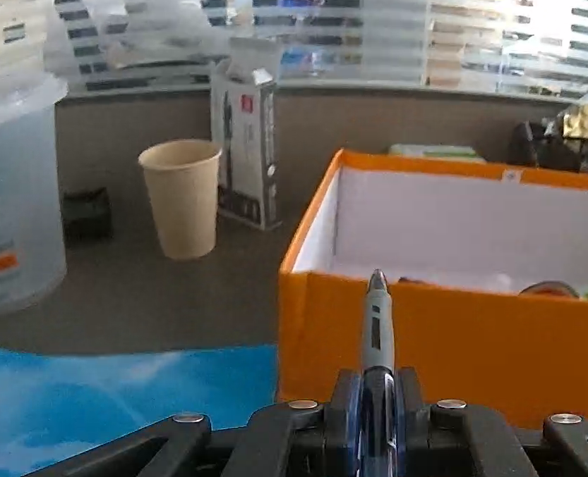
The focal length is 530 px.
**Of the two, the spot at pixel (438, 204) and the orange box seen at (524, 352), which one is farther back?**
The spot at pixel (438, 204) lies farther out.

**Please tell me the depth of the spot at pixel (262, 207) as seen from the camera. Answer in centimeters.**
The depth is 51.4cm.

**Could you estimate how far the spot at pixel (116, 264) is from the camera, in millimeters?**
It's 470mm away.

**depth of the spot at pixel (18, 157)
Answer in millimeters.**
362mm, roughly.

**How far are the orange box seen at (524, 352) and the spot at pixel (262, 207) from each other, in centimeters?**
Around 32.4cm.

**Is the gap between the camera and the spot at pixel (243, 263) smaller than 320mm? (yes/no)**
no

